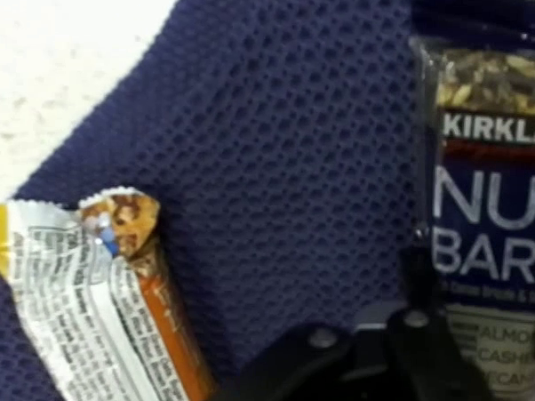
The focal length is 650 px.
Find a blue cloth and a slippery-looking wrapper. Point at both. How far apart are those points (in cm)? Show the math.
Blue cloth: at (249, 125), depth ≈ 18.3 cm
Slippery-looking wrapper: at (79, 259), depth ≈ 17.9 cm
Offset across the image ≈ 5.9 cm
Depth offset = 18.3 - 17.9 = 0.4 cm
Total distance = sqrt(offset across the image^2 + depth offset^2) = sqrt(5.9^2 + 0.4^2) = 5.9 cm
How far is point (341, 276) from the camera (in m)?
0.203
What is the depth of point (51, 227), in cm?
18.3
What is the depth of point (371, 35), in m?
0.174
